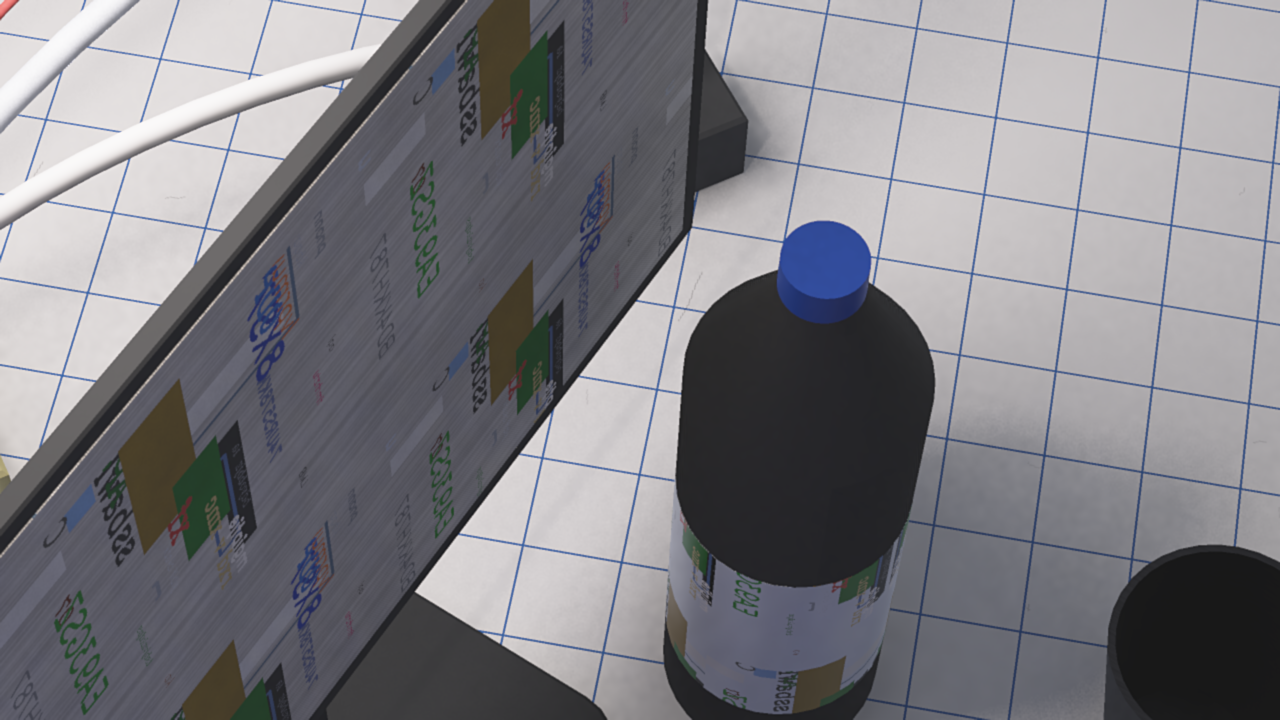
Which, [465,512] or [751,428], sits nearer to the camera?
[751,428]

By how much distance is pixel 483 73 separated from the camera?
998 mm

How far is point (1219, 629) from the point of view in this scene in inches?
50.14

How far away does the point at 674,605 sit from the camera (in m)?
1.248

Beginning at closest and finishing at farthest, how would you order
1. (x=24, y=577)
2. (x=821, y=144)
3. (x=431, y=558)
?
(x=24, y=577), (x=431, y=558), (x=821, y=144)

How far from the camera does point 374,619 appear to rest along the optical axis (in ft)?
3.896

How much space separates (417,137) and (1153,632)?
17.18 inches

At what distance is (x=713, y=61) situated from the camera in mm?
1465

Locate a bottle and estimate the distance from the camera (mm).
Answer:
(793, 486), 1097 mm

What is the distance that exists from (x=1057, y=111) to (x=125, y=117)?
41.9 cm

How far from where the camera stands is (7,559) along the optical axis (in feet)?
2.841

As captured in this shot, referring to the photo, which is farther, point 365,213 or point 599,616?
point 599,616

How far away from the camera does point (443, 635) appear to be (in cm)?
131.1

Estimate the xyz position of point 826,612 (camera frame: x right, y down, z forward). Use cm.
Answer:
(6.9, 9.3, 118.7)

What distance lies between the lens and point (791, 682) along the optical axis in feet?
4.063

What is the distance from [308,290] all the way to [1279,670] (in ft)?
1.585

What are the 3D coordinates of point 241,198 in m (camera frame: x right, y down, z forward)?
(-0.176, -0.071, 1.423)

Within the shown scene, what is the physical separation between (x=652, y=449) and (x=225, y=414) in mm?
434
